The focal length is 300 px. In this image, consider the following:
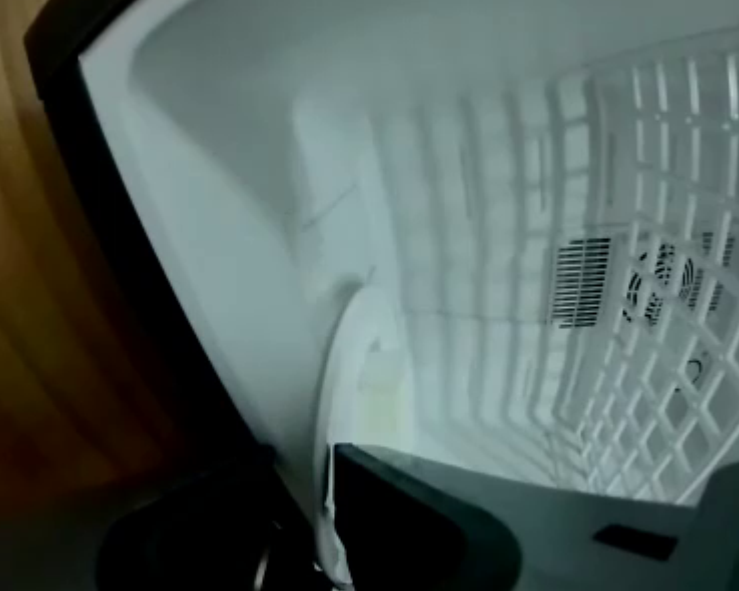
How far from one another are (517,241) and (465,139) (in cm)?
8.9

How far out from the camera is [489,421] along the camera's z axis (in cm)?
33.6

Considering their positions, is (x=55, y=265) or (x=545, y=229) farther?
(x=545, y=229)

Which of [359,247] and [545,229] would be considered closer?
[359,247]

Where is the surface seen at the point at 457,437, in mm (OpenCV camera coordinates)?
(105, 160, 328)

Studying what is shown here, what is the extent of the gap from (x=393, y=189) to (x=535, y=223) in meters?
0.114

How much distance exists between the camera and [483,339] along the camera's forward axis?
28.9cm

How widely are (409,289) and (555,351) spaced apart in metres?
0.158

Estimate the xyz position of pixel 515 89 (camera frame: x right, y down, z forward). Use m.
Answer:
(0.105, -0.138, 0.182)

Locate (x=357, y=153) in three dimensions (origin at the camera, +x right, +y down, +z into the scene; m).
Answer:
(-0.006, -0.097, 0.196)

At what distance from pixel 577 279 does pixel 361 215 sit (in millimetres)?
193

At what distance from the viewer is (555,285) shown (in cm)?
25.2

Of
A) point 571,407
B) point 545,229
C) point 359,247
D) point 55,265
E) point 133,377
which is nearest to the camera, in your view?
point 55,265

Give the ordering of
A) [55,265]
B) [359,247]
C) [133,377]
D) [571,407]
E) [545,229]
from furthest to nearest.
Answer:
[571,407]
[545,229]
[359,247]
[133,377]
[55,265]

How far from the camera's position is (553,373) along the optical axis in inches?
11.58

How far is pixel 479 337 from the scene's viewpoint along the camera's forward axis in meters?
0.289

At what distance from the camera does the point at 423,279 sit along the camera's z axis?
268mm

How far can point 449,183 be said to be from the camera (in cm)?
22.3

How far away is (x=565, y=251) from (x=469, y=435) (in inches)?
8.58

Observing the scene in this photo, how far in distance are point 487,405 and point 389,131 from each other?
0.293m

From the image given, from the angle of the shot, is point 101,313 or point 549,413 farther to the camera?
point 549,413

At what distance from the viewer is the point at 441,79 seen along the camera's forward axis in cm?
18.4

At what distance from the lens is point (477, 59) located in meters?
0.173
